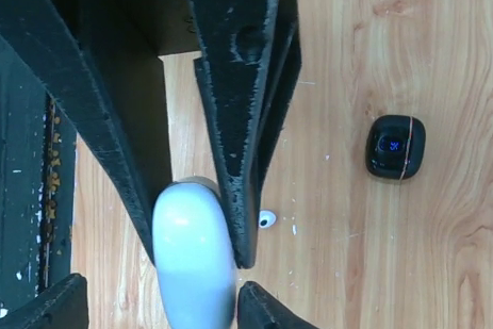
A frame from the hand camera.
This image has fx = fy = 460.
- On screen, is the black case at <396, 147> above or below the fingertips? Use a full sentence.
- In the image, the black case at <396, 147> is above the fingertips.
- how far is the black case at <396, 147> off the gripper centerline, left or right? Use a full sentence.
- Compared with the fingertips, the black case at <396, 147> sits off to the side by 184 millimetres right.
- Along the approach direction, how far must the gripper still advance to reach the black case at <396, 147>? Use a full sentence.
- Counting only the direction the gripper points, the black case at <396, 147> is ahead of the jaw tips by 212 millimetres.
